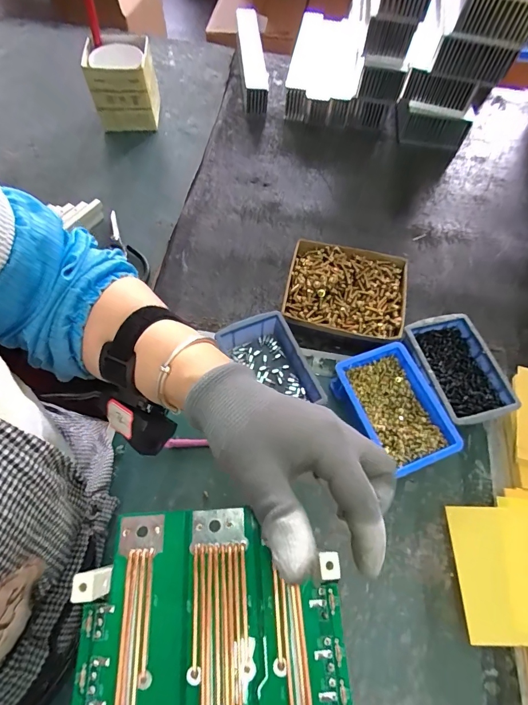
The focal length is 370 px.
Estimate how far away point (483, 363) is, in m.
0.468
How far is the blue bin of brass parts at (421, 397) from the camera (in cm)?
46.9
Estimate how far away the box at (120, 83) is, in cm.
70.5
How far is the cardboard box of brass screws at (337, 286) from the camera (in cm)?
54.9
